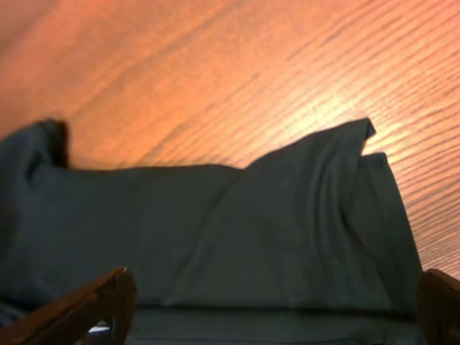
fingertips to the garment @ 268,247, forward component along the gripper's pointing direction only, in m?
roughly 0.187 m
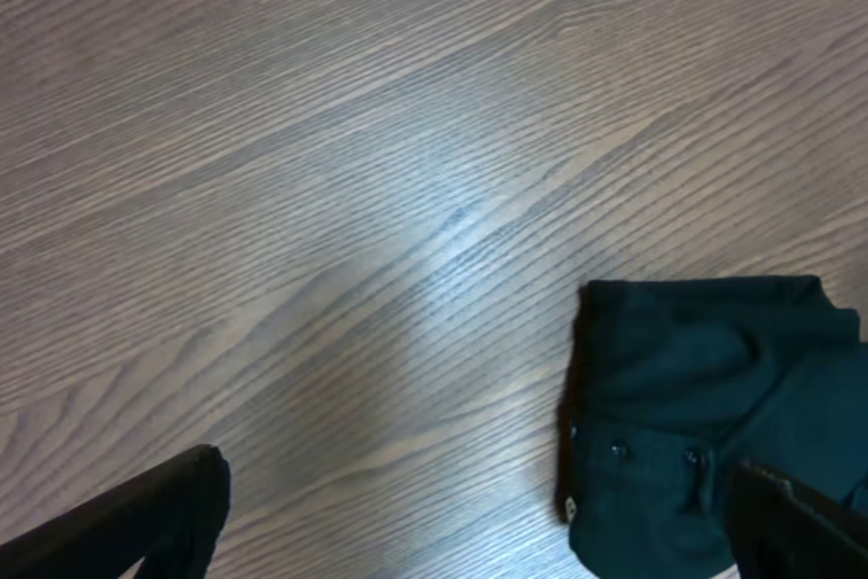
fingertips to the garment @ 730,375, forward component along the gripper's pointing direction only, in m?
roughly 0.177 m
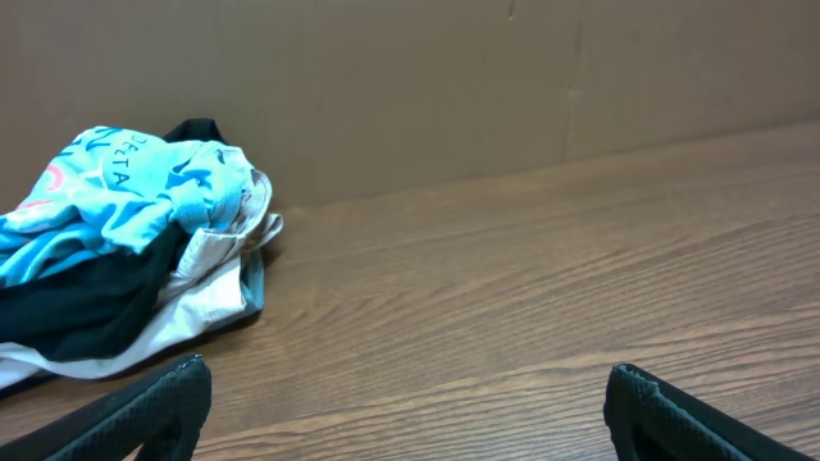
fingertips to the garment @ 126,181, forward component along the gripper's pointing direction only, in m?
roughly 0.306 m
